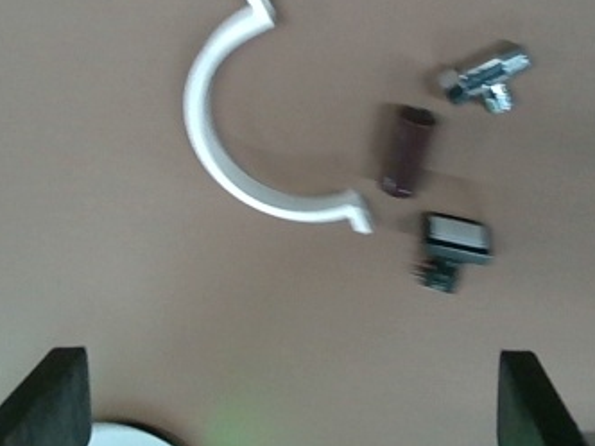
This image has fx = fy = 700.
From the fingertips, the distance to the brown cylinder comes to 32.8 centimeters.
